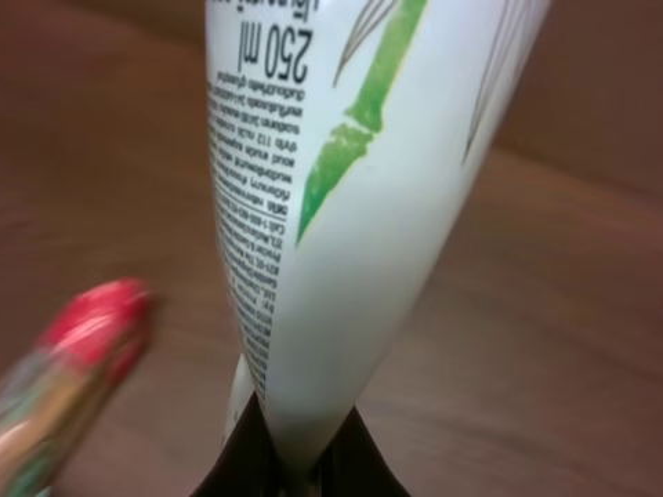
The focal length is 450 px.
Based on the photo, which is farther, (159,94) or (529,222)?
(159,94)

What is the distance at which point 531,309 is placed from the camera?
386 millimetres

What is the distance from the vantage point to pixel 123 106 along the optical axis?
447 millimetres

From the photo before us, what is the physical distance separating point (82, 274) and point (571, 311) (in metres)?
0.42

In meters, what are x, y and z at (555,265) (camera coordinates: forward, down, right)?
(0.403, 0.015, 0.194)

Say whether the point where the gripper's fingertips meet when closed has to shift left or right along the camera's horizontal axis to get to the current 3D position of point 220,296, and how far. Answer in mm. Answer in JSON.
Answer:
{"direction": "left", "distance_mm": 88}

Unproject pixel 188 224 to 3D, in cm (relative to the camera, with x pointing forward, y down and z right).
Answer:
(39.8, -2.2, -13.0)

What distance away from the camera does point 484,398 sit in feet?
1.16

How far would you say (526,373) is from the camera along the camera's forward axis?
14.36 inches

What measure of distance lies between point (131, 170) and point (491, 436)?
1.268ft

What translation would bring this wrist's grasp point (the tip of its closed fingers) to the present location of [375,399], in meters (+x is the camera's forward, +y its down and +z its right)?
(0.255, 0.082, 0.040)

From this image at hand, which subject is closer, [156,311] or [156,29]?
[156,311]

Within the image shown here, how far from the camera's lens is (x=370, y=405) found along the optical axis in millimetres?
347

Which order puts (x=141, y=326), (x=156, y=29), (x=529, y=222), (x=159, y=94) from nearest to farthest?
(x=141, y=326) → (x=529, y=222) → (x=159, y=94) → (x=156, y=29)

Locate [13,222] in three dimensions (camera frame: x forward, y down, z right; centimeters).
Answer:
(38.8, -2.3, -29.2)

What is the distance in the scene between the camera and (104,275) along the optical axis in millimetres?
374

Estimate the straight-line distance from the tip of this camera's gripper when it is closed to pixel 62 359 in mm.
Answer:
266

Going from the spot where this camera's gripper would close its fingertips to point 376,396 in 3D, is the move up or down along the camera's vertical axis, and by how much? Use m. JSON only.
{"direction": "down", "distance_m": 0.080}

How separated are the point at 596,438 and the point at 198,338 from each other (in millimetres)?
314

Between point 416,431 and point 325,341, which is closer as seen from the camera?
point 325,341

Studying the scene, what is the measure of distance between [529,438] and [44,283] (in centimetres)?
41.2

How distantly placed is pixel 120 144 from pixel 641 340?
497 mm

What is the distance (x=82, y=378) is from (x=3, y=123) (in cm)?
30.4

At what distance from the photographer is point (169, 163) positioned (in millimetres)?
423

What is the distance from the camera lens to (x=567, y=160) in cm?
44.8

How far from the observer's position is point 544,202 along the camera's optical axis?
0.43 metres

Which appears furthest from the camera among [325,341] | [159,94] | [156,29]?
[156,29]
